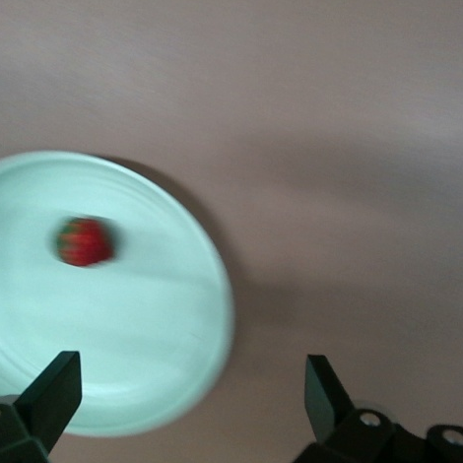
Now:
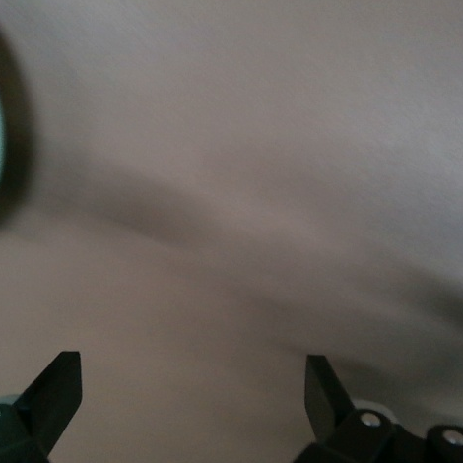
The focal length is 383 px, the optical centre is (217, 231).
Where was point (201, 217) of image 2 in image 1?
[418, 338]
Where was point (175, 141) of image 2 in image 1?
[387, 274]
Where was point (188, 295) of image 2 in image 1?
[408, 411]
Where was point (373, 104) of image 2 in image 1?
out of view
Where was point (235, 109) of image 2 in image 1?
[447, 235]
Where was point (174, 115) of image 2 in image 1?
[385, 251]
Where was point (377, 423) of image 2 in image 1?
on the gripper
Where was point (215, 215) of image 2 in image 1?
[432, 333]
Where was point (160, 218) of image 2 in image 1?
[375, 345]
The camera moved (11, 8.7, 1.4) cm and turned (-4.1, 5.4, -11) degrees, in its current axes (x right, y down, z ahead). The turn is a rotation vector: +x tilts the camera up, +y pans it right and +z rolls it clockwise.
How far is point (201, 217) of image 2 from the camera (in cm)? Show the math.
Same point in image 1: (418, 338)
Lens distortion: small
Corrected for the turn = (418, 338) rotated by (4.1, -5.4, 11) degrees = (351, 336)
Shift in x = 351 - 201 = 150 px
Pixels from centre = 351 - 217 = 134 px
Depth = (focal length · move right - pixels from centre · move ahead) / shift = (383 · 11 - 134 · 1.4) / 150 = (4213 - 187.6) / 150 = 4025.4 / 150 = 26.8 cm
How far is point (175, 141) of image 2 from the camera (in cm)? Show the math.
Same point in image 1: (387, 274)
Lens distortion: small
Corrected for the turn = (387, 274) rotated by (4.1, -5.4, 11) degrees = (336, 272)
Shift in x = 336 - 175 = 161 px
Pixels from centre = 336 - 217 = 119 px
Depth = (focal length · move right - pixels from centre · move ahead) / shift = (383 · 11 - 119 · 1.4) / 161 = (4213 - 166.6) / 161 = 4046.4 / 161 = 25.1 cm
